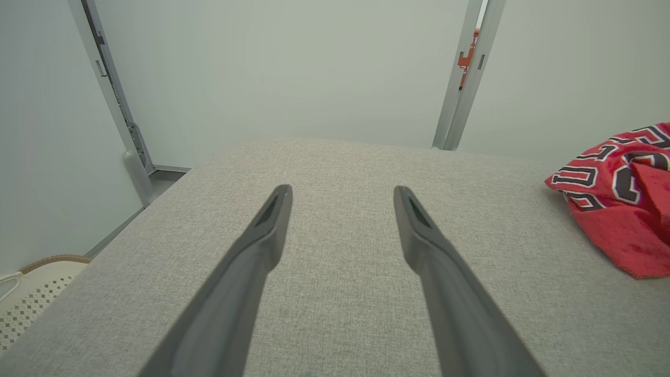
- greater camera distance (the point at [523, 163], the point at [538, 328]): point at [523, 163]
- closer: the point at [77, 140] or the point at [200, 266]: point at [200, 266]
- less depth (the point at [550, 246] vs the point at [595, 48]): point at [550, 246]
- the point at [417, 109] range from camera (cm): 70.7
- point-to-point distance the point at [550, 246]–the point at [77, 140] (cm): 81.3
